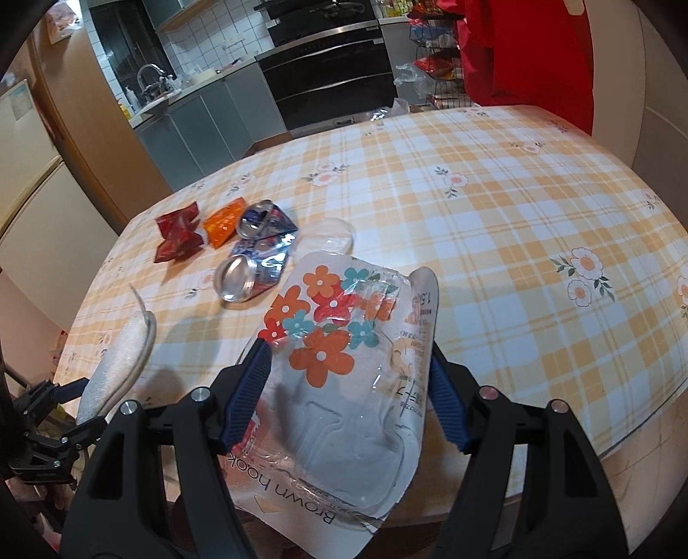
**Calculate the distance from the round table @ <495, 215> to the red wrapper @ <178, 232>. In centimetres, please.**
39.4

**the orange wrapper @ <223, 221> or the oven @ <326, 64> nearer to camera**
orange wrapper

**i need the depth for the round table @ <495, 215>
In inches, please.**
9.1

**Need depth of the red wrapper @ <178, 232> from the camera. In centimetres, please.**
31.6

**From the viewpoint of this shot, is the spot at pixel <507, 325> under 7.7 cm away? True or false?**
false

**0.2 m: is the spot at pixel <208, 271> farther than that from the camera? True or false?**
true

